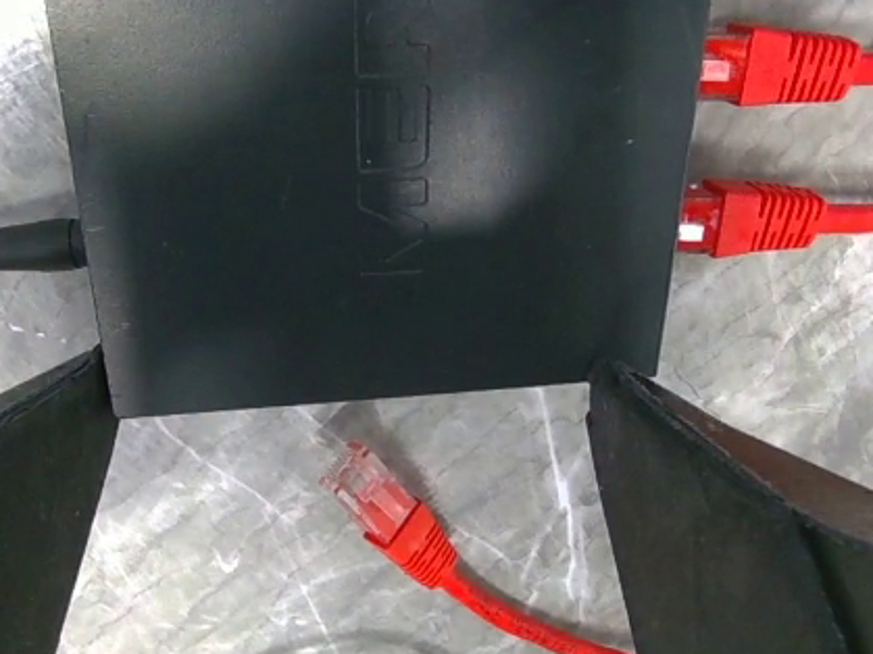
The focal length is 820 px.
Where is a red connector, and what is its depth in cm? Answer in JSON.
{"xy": [755, 65], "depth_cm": 13.9}
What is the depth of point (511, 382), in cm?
14.8
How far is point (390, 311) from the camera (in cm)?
13.9
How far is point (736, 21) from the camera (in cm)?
14.4
